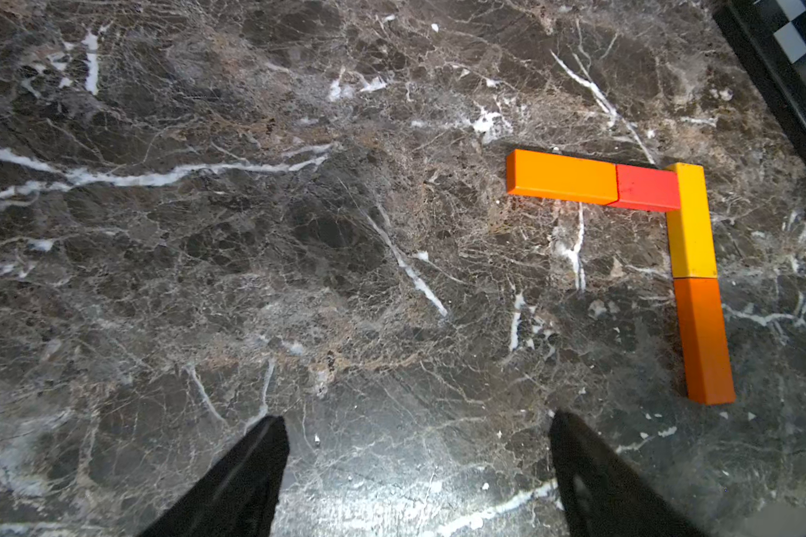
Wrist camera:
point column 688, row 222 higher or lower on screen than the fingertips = Higher.
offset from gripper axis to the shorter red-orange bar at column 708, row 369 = 23 centimeters to the right; 11 centimeters down.
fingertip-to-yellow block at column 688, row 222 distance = 29 centimeters.
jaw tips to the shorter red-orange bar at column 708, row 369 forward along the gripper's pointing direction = 12 centimeters.
